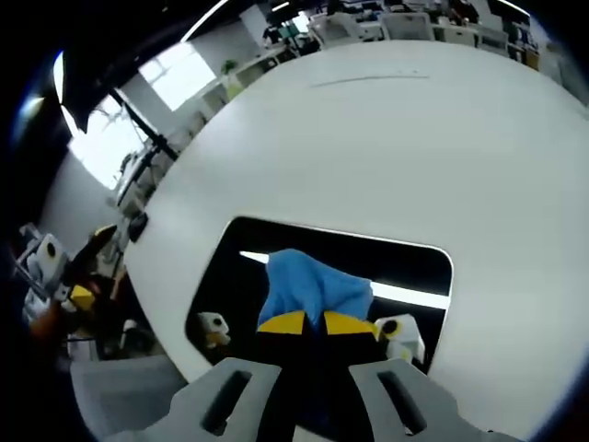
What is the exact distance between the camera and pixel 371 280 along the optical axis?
4.91 inches

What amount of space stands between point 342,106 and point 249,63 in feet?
13.812

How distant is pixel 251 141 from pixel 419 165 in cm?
28.9

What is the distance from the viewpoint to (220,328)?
15.2 cm

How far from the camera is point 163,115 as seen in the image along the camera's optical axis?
9.993ft

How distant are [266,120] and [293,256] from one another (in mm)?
347

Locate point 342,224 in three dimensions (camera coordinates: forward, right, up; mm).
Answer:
(164, 33, 0)

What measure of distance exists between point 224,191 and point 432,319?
29.7 cm

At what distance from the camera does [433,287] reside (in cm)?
10.2

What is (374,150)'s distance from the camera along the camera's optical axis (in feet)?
0.640

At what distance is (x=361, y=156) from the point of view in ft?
0.649

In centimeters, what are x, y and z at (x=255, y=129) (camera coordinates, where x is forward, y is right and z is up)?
(36.1, -10.2, 19.8)

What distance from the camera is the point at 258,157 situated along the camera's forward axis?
0.941 ft

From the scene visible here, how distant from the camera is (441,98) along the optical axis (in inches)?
7.86

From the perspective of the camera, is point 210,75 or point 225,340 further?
point 210,75

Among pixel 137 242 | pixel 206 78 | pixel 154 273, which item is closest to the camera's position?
pixel 154 273

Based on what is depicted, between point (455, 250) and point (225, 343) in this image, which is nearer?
point (455, 250)
